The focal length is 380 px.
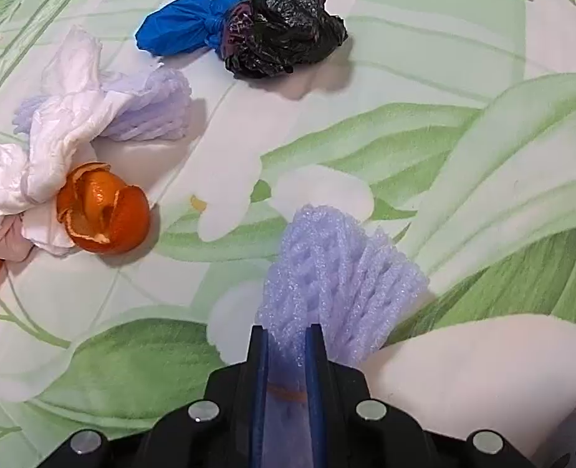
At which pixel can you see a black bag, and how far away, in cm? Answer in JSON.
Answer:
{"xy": [287, 27], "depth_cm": 18.5}

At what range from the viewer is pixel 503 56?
0.634ft

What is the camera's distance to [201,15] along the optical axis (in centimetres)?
24.5

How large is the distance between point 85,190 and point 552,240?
25.1 centimetres

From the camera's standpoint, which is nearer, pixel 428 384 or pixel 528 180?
pixel 428 384

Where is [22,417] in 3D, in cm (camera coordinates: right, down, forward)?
(-17.0, 11.7, 18.1)

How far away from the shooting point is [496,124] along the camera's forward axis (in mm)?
180

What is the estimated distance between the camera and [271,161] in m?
0.206

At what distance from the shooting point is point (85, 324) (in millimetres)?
197

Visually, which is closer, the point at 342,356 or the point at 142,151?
the point at 342,356

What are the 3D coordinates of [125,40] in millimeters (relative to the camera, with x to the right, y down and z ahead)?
(-150, -181, 301)

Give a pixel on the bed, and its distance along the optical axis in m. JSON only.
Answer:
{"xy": [504, 96], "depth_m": 0.184}

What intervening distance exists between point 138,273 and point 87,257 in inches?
1.73

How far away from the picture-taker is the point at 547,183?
0.541ft

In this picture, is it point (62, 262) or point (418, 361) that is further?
point (62, 262)

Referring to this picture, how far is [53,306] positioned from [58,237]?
45 millimetres

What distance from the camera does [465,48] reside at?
0.659ft

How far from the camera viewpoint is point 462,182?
17.5 cm

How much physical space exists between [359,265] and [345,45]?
15.7 centimetres

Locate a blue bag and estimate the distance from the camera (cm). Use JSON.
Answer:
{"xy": [187, 20], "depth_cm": 24.4}

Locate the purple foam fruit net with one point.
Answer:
[337, 270]
